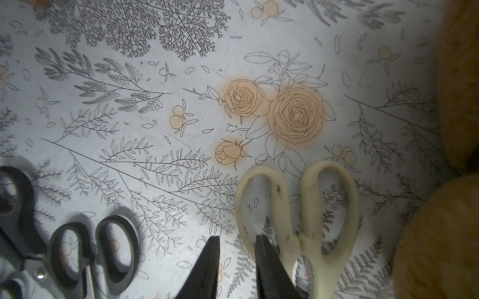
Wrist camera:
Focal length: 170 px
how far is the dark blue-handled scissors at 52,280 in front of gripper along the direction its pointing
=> It's 0.006 m.
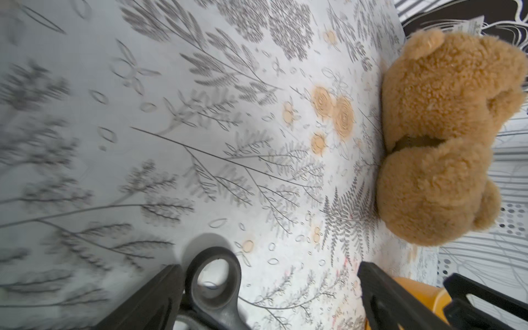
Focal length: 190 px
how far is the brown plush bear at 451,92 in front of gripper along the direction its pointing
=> It's 0.150 m.
